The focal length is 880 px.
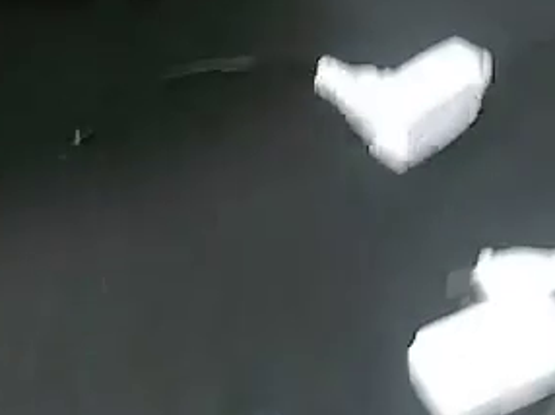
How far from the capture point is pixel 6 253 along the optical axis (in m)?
0.322

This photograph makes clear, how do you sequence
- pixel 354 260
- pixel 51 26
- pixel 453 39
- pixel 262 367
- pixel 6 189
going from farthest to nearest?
pixel 51 26 → pixel 453 39 → pixel 6 189 → pixel 354 260 → pixel 262 367

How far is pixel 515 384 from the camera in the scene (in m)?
0.258

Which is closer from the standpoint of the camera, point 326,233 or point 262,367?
point 262,367

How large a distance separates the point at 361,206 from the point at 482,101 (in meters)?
0.070

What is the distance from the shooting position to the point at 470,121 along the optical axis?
1.123 feet

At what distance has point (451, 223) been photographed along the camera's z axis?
311 mm

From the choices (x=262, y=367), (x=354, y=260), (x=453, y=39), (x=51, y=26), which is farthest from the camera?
(x=51, y=26)

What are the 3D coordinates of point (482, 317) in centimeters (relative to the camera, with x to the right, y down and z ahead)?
(6.3, 3.4, 26.9)

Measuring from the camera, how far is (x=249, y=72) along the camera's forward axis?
371 mm

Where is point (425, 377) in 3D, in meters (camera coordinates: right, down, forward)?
(0.045, 0.052, 0.265)

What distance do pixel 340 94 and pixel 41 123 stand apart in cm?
12.0

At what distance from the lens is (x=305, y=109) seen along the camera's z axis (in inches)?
13.96

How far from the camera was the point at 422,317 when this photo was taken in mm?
289

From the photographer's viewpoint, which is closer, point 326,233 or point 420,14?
point 326,233

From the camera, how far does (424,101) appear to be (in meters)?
0.329

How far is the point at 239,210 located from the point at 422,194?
0.219 ft

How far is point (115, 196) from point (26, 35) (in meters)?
0.107

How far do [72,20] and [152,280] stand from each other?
15.1 cm

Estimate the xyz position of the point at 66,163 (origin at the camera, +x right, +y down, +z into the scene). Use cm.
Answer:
(-8.1, -1.6, 34.8)

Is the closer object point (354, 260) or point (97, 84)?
point (354, 260)

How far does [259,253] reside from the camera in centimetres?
31.1

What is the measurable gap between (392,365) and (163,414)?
74 mm
